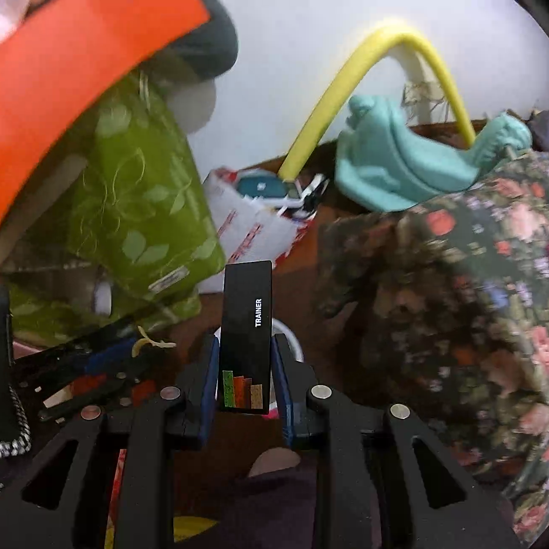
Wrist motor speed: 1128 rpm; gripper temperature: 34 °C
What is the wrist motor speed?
The wrist motor speed is 1128 rpm.
Set the gripper width for the black box marked TRAINER located at (248, 321): how wide is it? Use a full sentence.
The black box marked TRAINER located at (248, 321) is approximately 2.3 centimetres in width.
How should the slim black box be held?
Gently, by its sides, without crushing it.
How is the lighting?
It is rather dim and uneven, with the pale wall brighter than the dark lower area.
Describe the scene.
A gripper holds a slim black box above a cluttered area beside a pale wall. Around it are a green packet with a leaf and flower pattern, a curved yellow tube, a teal object and dark floral fabric. Other small items and packaging lie in between.
